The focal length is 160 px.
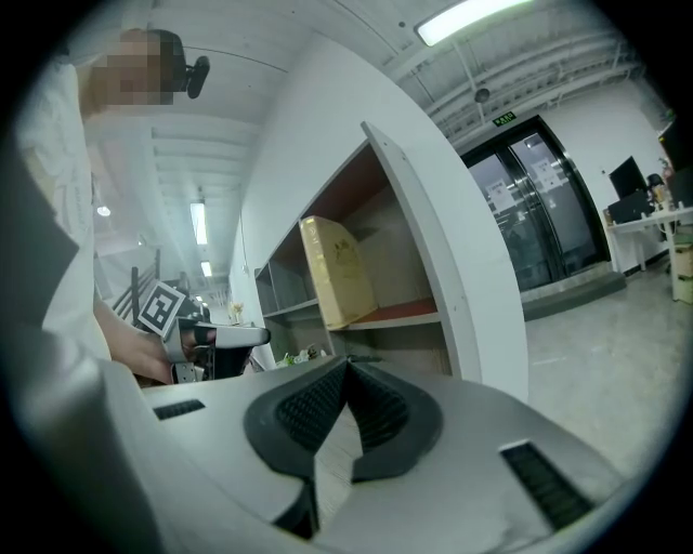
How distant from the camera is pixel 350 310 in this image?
31.8 cm

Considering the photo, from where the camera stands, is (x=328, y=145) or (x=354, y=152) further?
(x=328, y=145)

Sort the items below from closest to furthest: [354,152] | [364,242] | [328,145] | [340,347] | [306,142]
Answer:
[354,152] < [340,347] < [364,242] < [328,145] < [306,142]

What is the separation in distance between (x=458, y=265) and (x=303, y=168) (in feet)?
2.292

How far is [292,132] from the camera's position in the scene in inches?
27.13

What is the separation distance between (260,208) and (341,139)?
97.9 cm

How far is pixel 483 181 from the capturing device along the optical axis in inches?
78.07

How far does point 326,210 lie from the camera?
0.398 meters

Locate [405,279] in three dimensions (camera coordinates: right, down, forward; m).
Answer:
(0.129, 0.013, 0.353)

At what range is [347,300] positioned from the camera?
320mm

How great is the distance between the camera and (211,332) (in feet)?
0.570

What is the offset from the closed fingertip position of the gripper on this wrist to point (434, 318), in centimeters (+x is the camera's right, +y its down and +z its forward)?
(11.3, 0.2, 7.7)

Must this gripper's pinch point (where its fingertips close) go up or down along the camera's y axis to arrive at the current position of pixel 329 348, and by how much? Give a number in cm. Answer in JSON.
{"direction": "down", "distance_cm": 24.2}

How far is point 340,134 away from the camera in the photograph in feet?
1.460

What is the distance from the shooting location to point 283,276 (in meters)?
0.648

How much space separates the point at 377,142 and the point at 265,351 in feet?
6.619

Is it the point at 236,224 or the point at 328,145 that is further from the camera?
the point at 236,224

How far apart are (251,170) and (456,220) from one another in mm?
1884

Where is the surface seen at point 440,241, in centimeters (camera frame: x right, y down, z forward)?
(14.4, -5.0, 23.3)

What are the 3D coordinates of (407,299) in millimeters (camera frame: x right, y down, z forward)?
(134, 57, 353)

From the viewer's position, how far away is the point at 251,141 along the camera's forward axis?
1.384 m

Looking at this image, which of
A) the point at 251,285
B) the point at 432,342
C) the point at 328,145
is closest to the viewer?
the point at 432,342

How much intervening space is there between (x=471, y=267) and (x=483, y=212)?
10.0 cm

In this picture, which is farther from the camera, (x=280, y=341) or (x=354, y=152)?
(x=280, y=341)

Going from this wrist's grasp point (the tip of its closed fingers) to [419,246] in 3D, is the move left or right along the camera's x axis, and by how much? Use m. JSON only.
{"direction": "right", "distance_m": 0.095}

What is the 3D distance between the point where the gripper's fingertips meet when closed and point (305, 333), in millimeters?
706

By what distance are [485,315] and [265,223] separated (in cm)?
123.9
